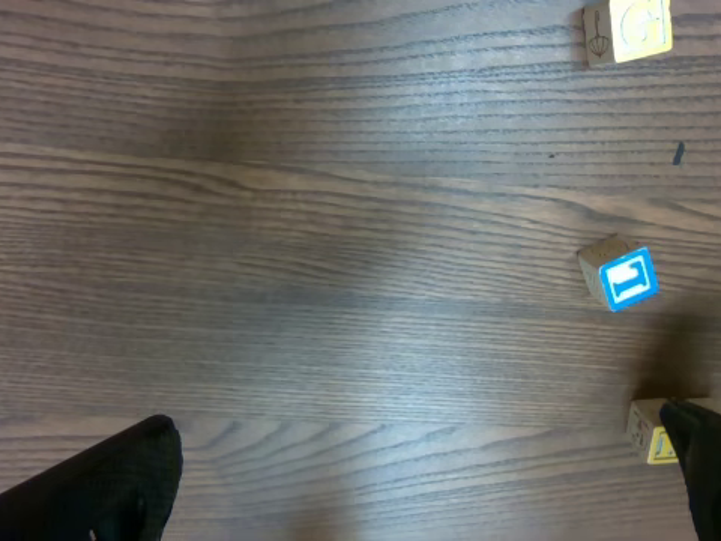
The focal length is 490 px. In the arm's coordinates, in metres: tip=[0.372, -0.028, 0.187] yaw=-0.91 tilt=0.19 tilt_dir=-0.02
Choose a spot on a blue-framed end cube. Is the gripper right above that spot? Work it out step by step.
Blue-framed end cube: pixel (627, 275)
Going straight down, the gripper lands at: (384, 227)
Gap right in the image ~ 0.135 m
Gap up in the image ~ -0.024 m
Image right, in the arm's axes = (cos(yaw), sin(yaw)) = (cos(-0.91), sin(-0.91)) = (0.614, -0.790)
Image up, in the arm's axes = (-sin(yaw), cos(yaw)) = (0.790, 0.614)
Move = gap right * image right + gap up * image up = 0.135 * (0.614, -0.790) + (-0.024) * (0.790, 0.614) = (0.064, -0.121) m
Target = tip + move = (0.372, -0.028) + (0.064, -0.121) = (0.436, -0.149) m
Distance to move = sqrt(0.064**2 + (-0.121)**2) = 0.137 m
Lined up (within 0.02 m)? 0.137 >= 0.02, so no
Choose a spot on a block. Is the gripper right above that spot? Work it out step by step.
Block: pixel (627, 24)
Going straight down, the gripper lands at: (384, 227)
Gap right in the image ~ 0.116 m
Gap up in the image ~ 0.104 m
Image right, in the arm's axes = (cos(yaw), sin(yaw)) = (cos(-0.91), sin(-0.91)) = (0.614, -0.790)
Image up, in the arm's axes = (-sin(yaw), cos(yaw)) = (0.790, 0.614)
Move = gap right * image right + gap up * image up = 0.116 * (0.614, -0.790) + 0.104 * (0.790, 0.614) = (0.153, -0.028) m
Target = tip + move = (0.372, -0.028) + (0.153, -0.028) = (0.525, -0.056) m
Distance to move = sqrt(0.153**2 + (-0.028)**2) = 0.156 m
Lined up (within 0.02 m)? 0.156 >= 0.02, so no
